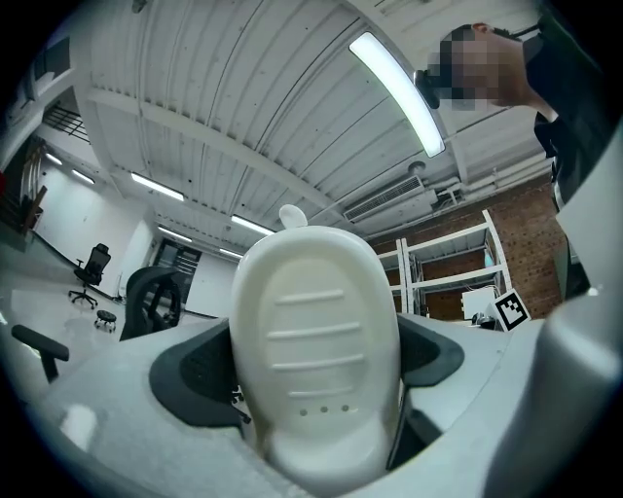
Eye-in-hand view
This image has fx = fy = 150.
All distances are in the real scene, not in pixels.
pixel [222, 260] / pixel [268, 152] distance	500 cm
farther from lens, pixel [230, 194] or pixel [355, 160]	Pixel [230, 194]
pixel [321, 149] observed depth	159 cm
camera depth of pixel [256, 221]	325 cm
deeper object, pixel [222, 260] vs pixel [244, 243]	Pixel [222, 260]
